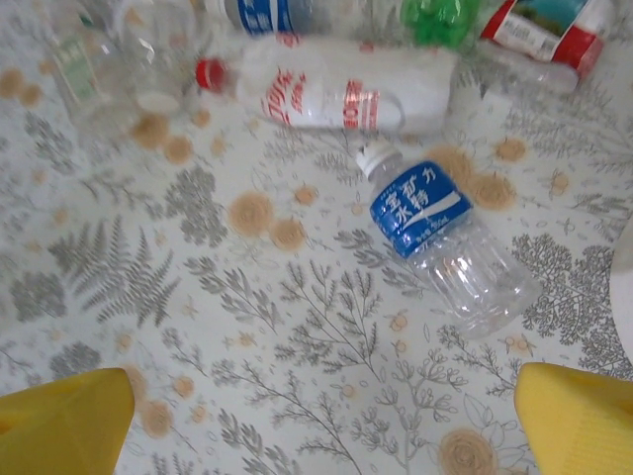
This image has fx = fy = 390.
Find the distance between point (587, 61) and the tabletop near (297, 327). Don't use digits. Three hundred seven millimetres.
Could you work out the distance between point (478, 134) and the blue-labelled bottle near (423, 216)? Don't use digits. One hundred sixteen millimetres.
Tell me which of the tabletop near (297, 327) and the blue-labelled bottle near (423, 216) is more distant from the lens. The tabletop.
